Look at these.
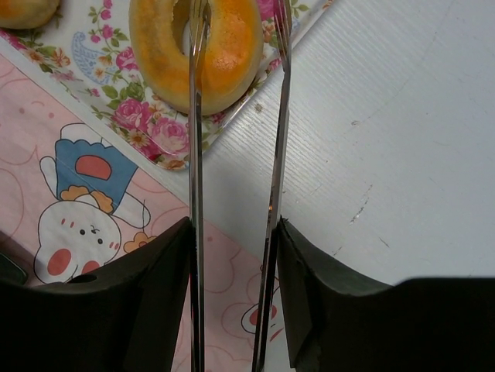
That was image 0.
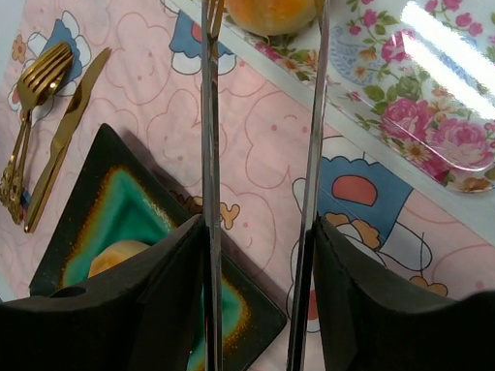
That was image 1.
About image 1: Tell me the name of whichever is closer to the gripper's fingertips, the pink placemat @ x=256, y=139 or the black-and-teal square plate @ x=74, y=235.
pink placemat
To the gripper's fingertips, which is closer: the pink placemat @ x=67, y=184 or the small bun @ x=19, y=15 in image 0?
pink placemat
